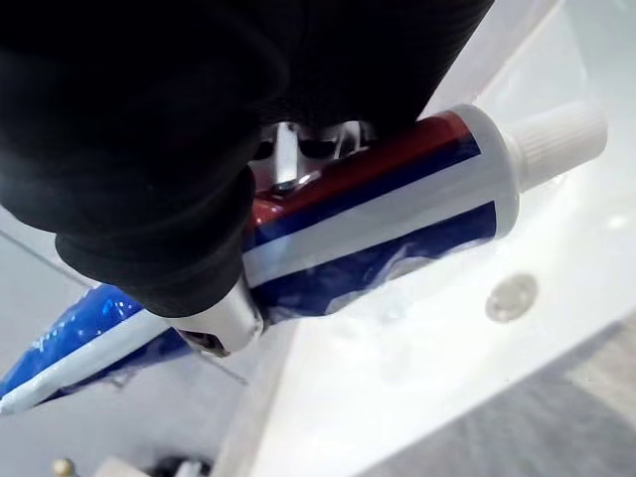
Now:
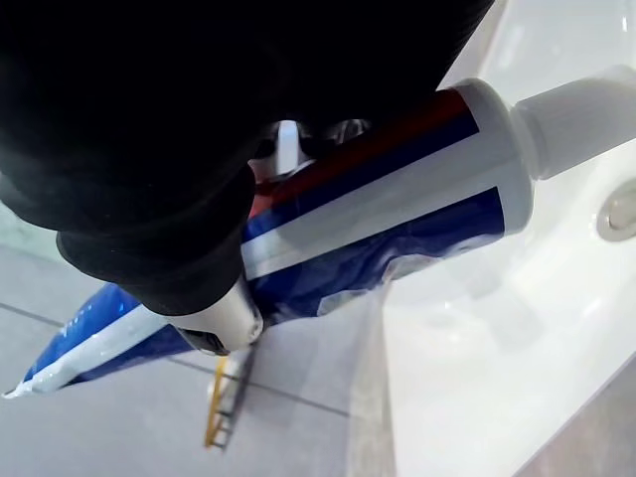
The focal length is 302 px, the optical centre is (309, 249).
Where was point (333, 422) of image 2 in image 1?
[242, 391]
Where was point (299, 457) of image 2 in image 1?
[201, 413]
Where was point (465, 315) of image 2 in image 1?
[382, 340]
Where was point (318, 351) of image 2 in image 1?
hidden
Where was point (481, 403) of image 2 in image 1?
[365, 422]
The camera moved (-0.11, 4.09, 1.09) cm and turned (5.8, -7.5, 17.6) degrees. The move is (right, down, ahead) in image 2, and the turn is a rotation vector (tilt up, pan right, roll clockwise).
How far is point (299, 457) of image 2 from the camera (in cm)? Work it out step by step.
In image 1: (201, 413)
Lens distortion: small
With the camera's turn undone = (201, 413) rotated by (-5.8, 7.5, -17.6) degrees = (298, 470)
Parallax in y = 470 - 457 = 13 px
Pixels from centre = 470 - 249 = 221 px
Depth = (focal length · move down - pixels from centre · move ahead) / parallax = (302 · 4.09 - 221 · 1.09) / 13 = (1235.18 - 240.89) / 13 = 994.29 / 13 = 76.5 cm
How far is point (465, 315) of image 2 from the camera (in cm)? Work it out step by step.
In image 1: (382, 340)
Lens distortion: small
With the camera's turn undone = (382, 340) rotated by (-5.8, 7.5, -17.6) degrees = (460, 344)
Parallax in y = 344 - 315 = 29 px
Pixels from centre = 344 - 249 = 95 px
Depth = (focal length · move down - pixels from centre · move ahead) / parallax = (302 · 4.09 - 95 · 1.09) / 29 = (1235.18 - 103.55) / 29 = 1131.63 / 29 = 39.0 cm
